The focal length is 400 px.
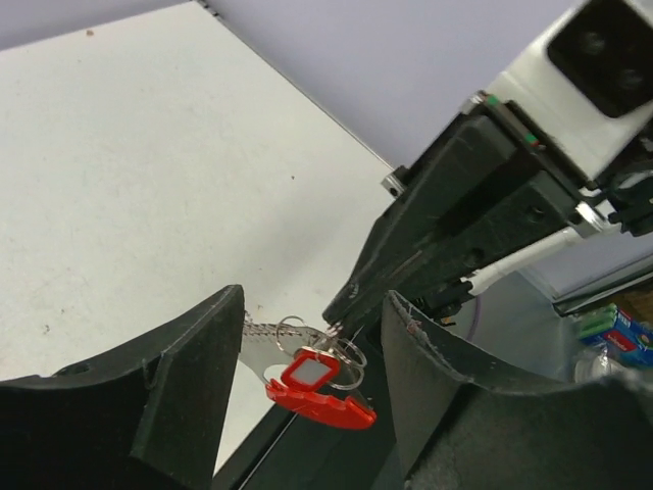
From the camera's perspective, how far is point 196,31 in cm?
83.6

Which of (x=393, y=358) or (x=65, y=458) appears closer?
(x=65, y=458)

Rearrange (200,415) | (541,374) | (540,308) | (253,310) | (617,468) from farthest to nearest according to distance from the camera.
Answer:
(540,308) → (541,374) → (253,310) → (200,415) → (617,468)

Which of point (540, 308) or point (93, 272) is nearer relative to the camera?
point (93, 272)

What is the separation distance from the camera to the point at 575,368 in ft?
2.407

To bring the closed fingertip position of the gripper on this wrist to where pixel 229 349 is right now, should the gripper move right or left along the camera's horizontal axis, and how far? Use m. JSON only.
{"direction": "left", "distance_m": 0.025}

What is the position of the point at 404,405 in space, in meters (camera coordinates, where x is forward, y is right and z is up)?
(0.101, 0.020, -0.039)

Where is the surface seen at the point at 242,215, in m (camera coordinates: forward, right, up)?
(0.653, -0.133, 0.055)

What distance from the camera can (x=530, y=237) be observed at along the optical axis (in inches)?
6.86

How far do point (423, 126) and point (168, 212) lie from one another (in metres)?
0.514

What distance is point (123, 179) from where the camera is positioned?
61.1cm

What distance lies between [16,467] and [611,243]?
85.2 cm

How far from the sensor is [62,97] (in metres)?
0.644

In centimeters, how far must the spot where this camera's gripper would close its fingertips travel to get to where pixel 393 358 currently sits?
4.3

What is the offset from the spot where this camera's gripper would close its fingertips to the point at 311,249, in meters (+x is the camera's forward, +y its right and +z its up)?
(0.520, -0.016, 0.017)

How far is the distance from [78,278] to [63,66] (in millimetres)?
400

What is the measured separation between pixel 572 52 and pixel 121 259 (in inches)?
21.86

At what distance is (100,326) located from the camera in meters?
0.500

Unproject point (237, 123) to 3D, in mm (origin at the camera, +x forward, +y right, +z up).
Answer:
(747, -163, 236)

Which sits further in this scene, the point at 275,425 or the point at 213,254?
the point at 213,254

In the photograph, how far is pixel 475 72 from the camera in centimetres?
68.8

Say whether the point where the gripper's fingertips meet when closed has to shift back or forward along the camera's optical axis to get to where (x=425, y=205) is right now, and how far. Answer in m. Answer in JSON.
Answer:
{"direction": "forward", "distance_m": 0.038}

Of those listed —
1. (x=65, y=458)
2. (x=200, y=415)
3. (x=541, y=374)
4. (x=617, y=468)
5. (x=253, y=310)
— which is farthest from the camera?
(x=541, y=374)

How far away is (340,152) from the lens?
2.638 feet

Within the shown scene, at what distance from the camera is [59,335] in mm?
479

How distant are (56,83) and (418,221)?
72.0 cm

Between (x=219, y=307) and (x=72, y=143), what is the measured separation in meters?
0.636
